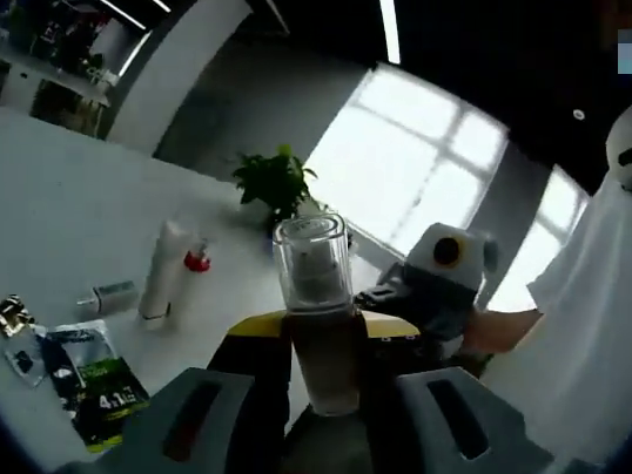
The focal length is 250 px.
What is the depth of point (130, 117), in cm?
197.7
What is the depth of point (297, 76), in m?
2.71
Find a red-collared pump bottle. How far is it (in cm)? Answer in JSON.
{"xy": [196, 259], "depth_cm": 30.9}
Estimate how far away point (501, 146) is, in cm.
196.6
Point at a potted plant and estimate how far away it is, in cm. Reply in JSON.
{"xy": [275, 180], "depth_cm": 102.8}
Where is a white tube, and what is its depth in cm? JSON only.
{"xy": [163, 269], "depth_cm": 25.6}
